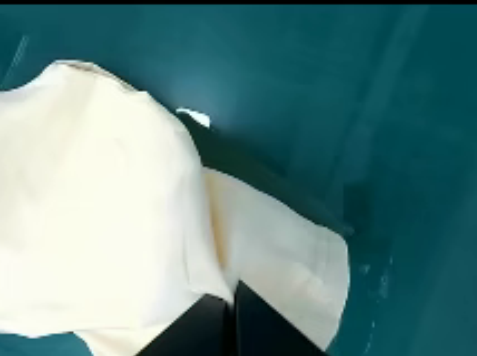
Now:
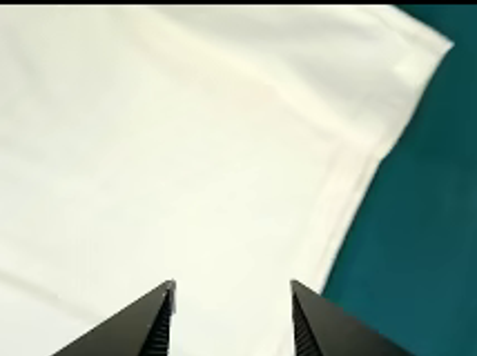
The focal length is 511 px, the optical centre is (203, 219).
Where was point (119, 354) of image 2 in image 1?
on the gripper
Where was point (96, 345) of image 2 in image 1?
on the gripper
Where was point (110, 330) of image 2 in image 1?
on the gripper
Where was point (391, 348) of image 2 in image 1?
on the gripper
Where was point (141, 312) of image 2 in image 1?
on the gripper
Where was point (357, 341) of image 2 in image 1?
on the gripper
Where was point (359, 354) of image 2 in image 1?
on the gripper
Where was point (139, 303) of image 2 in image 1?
on the gripper
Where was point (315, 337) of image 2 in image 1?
on the gripper
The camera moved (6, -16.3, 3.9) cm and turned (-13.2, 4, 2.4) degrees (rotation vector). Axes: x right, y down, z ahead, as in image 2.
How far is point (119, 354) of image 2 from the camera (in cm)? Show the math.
Same point in image 1: it moves with the camera, so can't triangulate
Depth ≈ 11.5 cm
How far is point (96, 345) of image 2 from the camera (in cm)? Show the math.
Same point in image 1: it moves with the camera, so can't triangulate
Depth ≈ 11.8 cm
